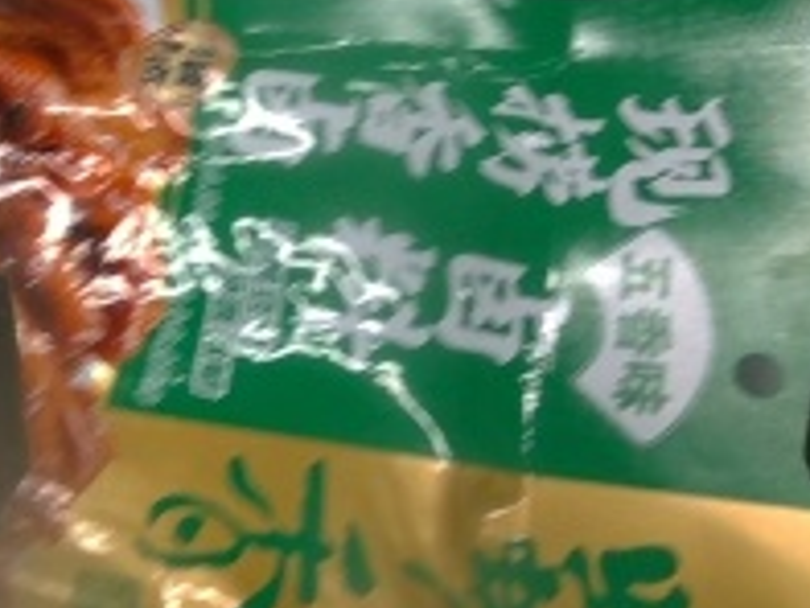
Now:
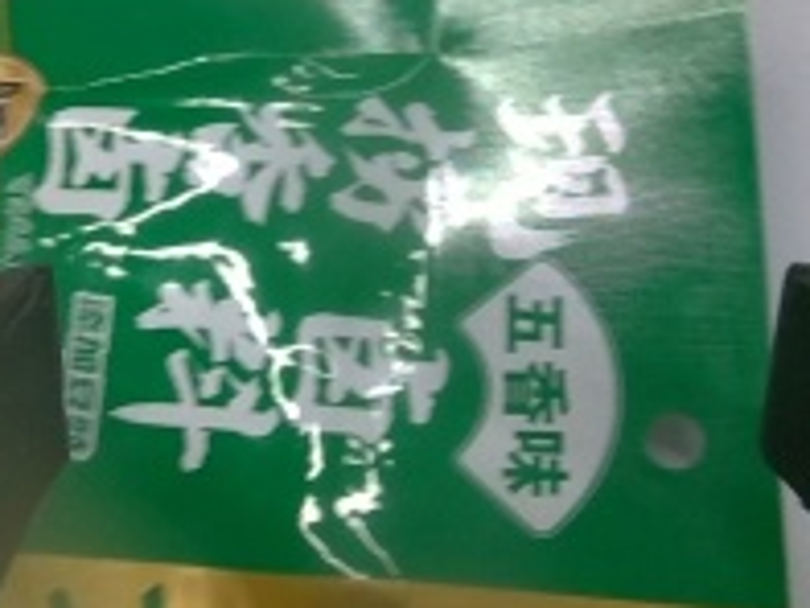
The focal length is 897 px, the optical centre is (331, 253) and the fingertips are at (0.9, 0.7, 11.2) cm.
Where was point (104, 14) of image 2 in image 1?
out of view
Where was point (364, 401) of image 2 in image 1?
[500, 327]
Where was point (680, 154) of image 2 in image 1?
[777, 153]
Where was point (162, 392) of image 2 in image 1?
[334, 305]
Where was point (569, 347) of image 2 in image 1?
[673, 298]
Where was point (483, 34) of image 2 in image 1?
[614, 44]
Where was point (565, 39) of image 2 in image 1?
[684, 53]
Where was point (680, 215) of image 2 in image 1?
[775, 202]
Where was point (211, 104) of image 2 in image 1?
[384, 78]
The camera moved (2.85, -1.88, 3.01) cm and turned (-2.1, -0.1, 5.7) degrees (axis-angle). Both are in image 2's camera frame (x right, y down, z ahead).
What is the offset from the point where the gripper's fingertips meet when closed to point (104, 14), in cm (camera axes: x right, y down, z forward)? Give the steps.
Same point in image 1: out of view, so can't triangulate
Estimated depth ≈ 16.9 cm
Right of the camera = (x − centre x) × depth ÷ focal length = (104 − 331) × 16.9 ÷ 897 = -4.3 cm
Down from the camera = (y − centre y) × depth ÷ focal length = (14 − 253) × 16.9 ÷ 897 = -4.5 cm
Offset = (right, down, depth) − fingertips = (-4.3, -4.5, 16.9) − (0.9, 0.7, 11.2) = (-5.2, -5.2, 5.7) cm
Between the fingers? no
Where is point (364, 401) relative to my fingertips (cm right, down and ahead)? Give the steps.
Same point in image 1: (500, 327)
Lens distortion: small
Without the rotation = (500, 327) rotated by (2.1, 0.1, -5.7) degrees = (506, 277)
Parallax in x = 506 − 364 = 142 px
Pixels from centre = 506 − 331 = 175 px
Depth = (focal length × move right − pixels from centre × move ahead) ÷ parallax = (897 × 2.85 − 175 × 3.01) ÷ 142 = (2556.45 − 526.75) ÷ 142 = 2029.7 ÷ 142 = 14.3 cm
Right of the camera = (x − centre x) × depth ÷ focal length = (364 − 331) × 14.3 ÷ 897 = 0.5 cm
Down from the camera = (y − centre y) × depth ÷ focal length = (401 − 253) × 14.3 ÷ 897 = 2.4 cm
Offset = (right, down, depth) − fingertips = (0.5, 2.4, 14.3) − (0.9, 0.7, 11.2) = (-0.4, 1.7, 3.1) cm
Between the fingers? no
